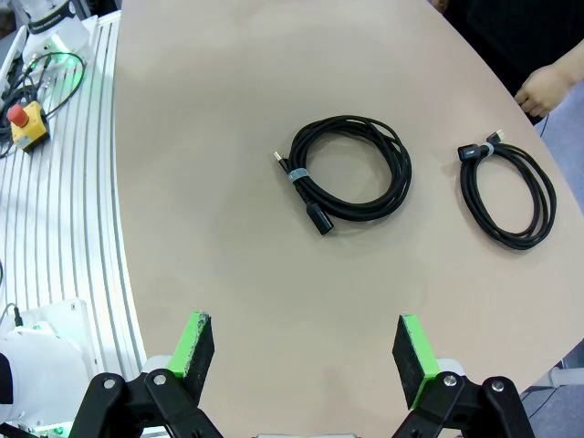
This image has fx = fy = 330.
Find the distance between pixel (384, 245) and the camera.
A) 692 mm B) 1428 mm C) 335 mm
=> C
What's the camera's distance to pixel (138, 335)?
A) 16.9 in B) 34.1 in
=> A
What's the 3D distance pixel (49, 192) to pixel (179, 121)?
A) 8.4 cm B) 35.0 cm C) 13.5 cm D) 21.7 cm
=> B
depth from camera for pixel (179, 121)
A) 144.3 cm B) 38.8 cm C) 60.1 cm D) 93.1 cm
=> B
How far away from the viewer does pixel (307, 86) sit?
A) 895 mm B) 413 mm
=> B
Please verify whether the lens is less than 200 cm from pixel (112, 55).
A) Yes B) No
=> A
